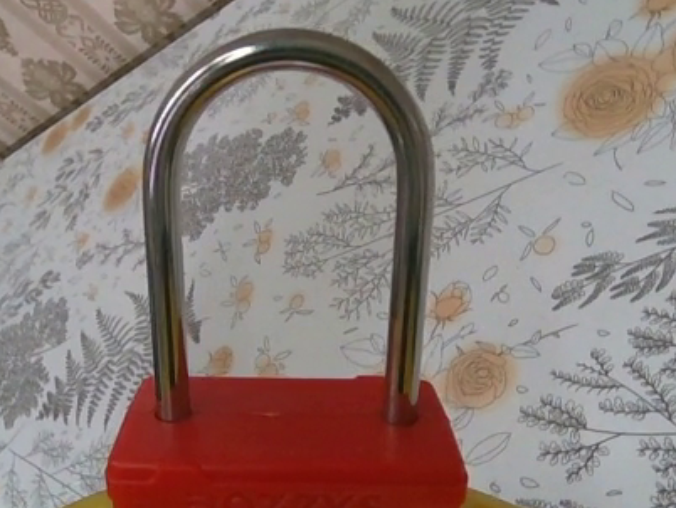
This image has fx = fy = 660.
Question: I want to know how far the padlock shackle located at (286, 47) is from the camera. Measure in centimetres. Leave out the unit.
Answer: 6.7

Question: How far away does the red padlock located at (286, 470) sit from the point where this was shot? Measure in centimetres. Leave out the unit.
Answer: 7.0

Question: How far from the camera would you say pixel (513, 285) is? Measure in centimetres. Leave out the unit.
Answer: 29.3

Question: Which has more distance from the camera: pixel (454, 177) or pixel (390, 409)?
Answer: pixel (454, 177)

